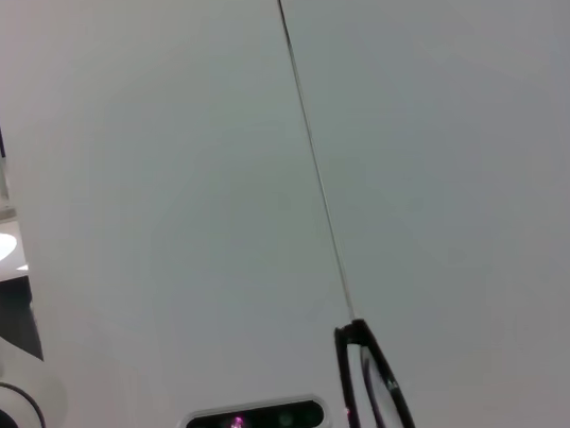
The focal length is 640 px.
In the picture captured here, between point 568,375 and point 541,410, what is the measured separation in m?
0.05

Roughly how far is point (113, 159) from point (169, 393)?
288mm

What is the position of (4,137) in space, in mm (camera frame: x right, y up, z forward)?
(-343, 93, 796)

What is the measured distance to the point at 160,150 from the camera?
0.78 m

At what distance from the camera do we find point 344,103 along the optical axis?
2.534ft

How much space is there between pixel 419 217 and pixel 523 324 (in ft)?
0.56

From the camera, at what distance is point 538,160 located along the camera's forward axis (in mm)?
754

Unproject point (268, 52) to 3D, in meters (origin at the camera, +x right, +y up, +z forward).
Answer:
(-0.021, 0.195, 0.783)

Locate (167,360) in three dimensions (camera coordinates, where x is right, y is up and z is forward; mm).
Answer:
(-139, -173, 759)

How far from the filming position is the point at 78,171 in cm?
78.6

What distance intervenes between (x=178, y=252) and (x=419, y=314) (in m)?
0.29

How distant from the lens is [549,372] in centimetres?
73.5

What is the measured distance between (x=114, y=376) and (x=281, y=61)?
426 mm

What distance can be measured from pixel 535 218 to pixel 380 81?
0.24 meters

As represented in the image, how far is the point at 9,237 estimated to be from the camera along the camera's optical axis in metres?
2.74

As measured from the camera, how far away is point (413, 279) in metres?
0.75

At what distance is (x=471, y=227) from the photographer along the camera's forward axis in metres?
0.75

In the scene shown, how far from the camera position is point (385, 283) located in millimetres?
752
